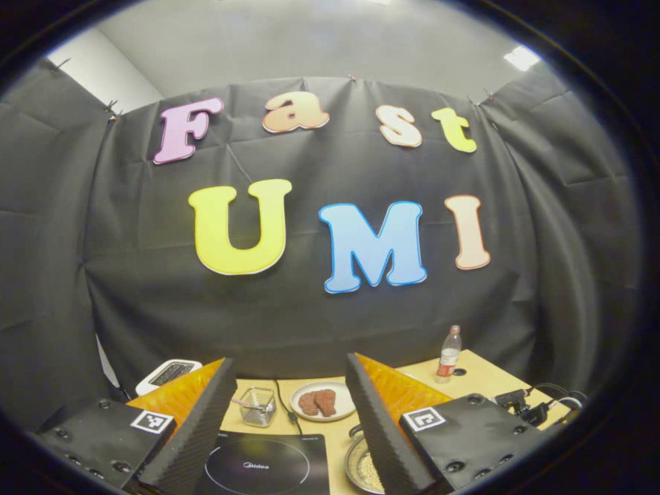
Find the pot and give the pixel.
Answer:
[363,469]

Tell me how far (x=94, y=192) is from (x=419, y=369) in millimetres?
1595

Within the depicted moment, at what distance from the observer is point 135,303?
25.78 inches

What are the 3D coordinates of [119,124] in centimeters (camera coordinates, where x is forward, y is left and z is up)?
(67.4, 101.6, 75.6)

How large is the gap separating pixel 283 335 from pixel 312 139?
828mm

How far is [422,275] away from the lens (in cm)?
83.5

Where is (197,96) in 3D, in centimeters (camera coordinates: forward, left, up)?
(76.4, 56.7, 83.1)

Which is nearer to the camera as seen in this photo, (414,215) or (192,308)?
(192,308)

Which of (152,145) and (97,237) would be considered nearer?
(97,237)

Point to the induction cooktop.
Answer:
(263, 469)

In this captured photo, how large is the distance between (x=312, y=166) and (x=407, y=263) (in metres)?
0.521

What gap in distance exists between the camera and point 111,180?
2.180ft

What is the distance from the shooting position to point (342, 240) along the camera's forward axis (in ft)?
2.638

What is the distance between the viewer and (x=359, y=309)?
0.790 meters

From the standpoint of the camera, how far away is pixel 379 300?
802 millimetres

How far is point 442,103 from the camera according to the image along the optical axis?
0.930 meters

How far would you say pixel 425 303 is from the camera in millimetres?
823

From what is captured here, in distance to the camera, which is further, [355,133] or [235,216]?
[355,133]

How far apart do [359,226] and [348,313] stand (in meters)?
0.339
